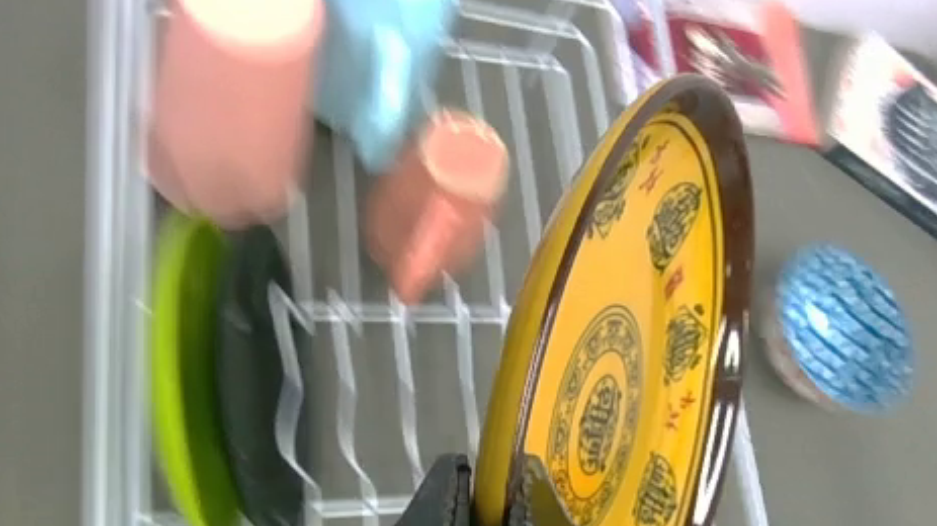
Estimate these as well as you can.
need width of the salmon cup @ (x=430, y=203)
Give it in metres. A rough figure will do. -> Approx. 0.06m.
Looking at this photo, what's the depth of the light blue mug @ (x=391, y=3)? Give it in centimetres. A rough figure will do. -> Approx. 39cm.
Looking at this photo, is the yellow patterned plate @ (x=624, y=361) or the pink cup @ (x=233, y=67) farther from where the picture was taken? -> The pink cup.
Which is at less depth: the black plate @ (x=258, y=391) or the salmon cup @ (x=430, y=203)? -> The black plate.
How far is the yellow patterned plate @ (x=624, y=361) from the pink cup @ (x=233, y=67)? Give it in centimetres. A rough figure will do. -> Approx. 23cm.
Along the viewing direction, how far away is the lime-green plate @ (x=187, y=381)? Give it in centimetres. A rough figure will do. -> Approx. 29cm.
